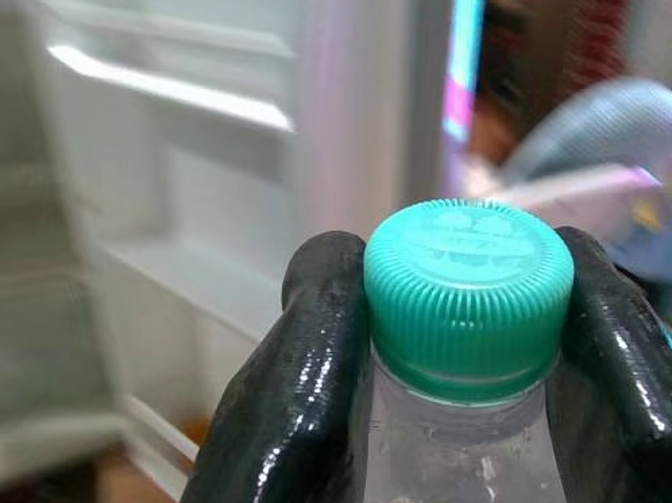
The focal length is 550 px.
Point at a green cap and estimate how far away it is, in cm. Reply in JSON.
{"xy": [470, 279], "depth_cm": 7.2}
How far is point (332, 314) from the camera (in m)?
0.070
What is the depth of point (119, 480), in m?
0.848
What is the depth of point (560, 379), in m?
0.081
